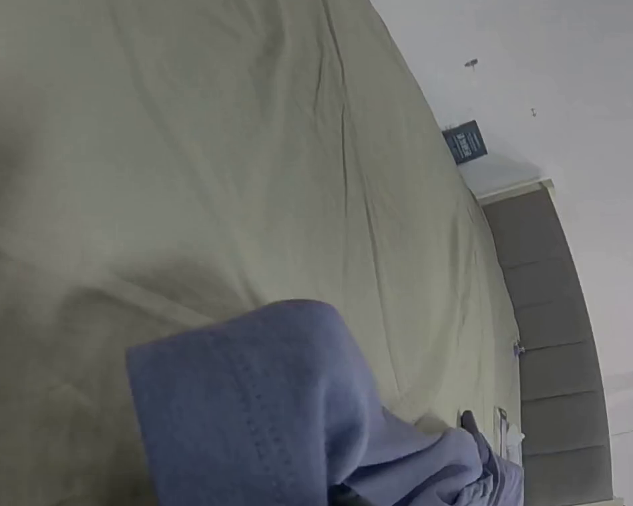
1. Which lies at the greater depth: the surface at (x=425, y=224) or the surface at (x=212, y=296)?
the surface at (x=425, y=224)
2. Roughly how far is the surface at (x=579, y=211) from the surface at (x=71, y=360) in the actual scene?
1959 mm
3. How far away from the viewer does the surface at (x=5, y=434) sit?
73 mm
4. Is the surface at (x=579, y=211) less than 3000 mm out from the lens? Yes or no?
yes
5. Let me check the distance from the surface at (x=600, y=293) to the surface at (x=425, y=224).
1810 mm
6. Estimate depth: the surface at (x=600, y=293).
1679 mm
7. If you stretched a string from the surface at (x=212, y=296) straight to the surface at (x=97, y=202), how long would it be?
62 mm
